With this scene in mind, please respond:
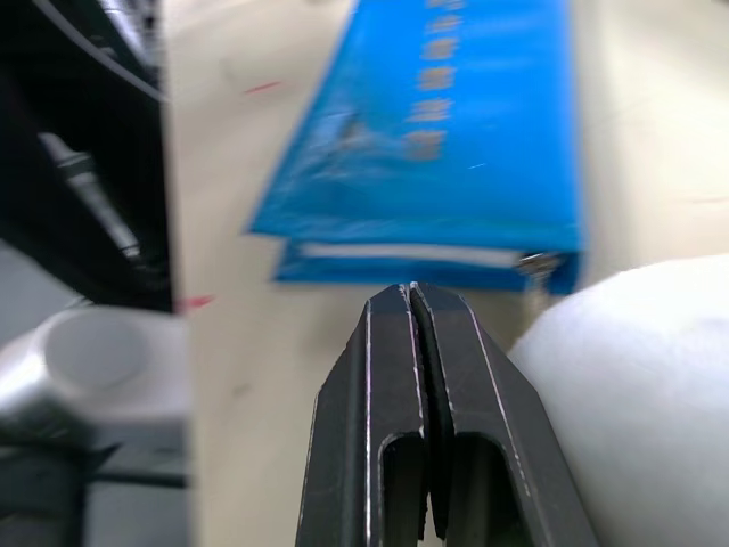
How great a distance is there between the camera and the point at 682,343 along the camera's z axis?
0.208 ft

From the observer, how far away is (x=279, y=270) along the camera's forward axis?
0.131 meters

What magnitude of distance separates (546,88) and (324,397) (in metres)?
0.107

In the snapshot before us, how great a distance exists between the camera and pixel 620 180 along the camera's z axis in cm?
12.0

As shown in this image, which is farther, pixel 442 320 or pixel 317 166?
pixel 317 166

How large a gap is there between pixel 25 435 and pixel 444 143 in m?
0.285

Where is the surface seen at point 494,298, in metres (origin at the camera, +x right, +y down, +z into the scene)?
(0.033, 0.007, 0.108)

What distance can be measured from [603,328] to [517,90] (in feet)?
0.263

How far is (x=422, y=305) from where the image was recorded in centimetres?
8.0

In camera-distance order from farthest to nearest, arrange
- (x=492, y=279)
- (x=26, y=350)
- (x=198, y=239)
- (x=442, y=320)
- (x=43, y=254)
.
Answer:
(x=43, y=254) > (x=26, y=350) > (x=198, y=239) > (x=492, y=279) > (x=442, y=320)

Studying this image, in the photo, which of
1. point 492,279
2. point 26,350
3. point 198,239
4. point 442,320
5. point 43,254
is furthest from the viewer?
point 43,254

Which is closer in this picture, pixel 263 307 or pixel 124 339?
pixel 263 307

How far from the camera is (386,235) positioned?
0.344ft

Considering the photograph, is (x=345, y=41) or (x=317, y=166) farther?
(x=345, y=41)

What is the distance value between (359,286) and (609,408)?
0.232 feet

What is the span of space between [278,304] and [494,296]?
0.194ft

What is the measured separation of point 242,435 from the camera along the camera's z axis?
0.354 feet

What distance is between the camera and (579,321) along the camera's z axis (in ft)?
0.240

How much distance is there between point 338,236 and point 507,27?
0.305ft

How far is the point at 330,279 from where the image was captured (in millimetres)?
125

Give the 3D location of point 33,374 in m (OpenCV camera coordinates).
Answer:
(-0.189, 0.061, 0.253)

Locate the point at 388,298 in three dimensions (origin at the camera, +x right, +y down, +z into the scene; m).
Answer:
(0.005, 0.005, 0.081)

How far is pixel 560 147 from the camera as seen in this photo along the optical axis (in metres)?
0.108
